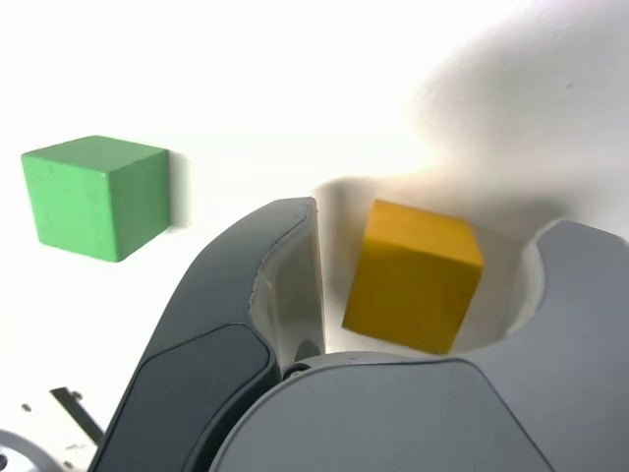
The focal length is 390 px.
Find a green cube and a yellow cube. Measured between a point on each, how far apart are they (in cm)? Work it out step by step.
Green cube: pixel (96, 187), depth: about 14.6 cm
Yellow cube: pixel (420, 265), depth: about 12.7 cm
Difference in the image plane: about 12.2 cm
Depth difference = 14.6 - 12.7 = 1.9 cm
Straight-line distance = sqrt(difference in the image plane^2 + depth difference^2) = sqrt(12.2^2 + 1.9^2) = 12.3 cm
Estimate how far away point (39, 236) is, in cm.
16.3
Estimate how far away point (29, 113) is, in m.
0.18
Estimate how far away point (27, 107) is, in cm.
18.4
